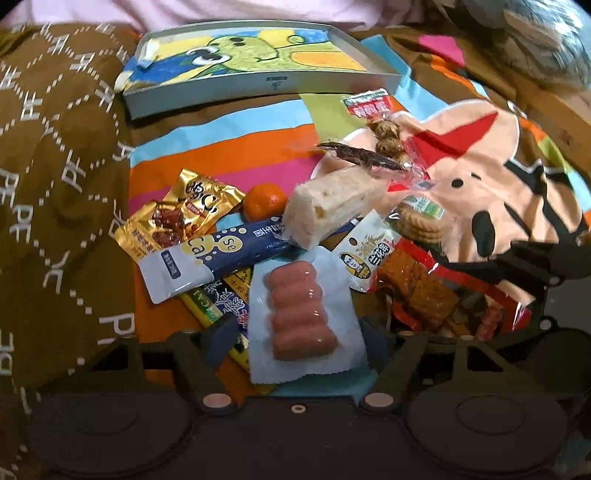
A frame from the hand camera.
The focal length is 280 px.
The depth of the patterned bedspread at (229, 148) is twenty-four centimetres.
The camera sees the sausage pack at (301, 314) at a depth of fifteen centimetres.
The shallow grey tray at (266, 83) sits twenty-six centimetres from the camera.
Measured from the camera, the blue stick pack at (218, 255) is seventeen centimetres away.
The gold packet at (177, 218) sits twenty centimetres from the camera.
The estimated distance from the shallow grey tray at (266, 83) to the blue stick pack at (218, 255) is twenty-one centimetres.
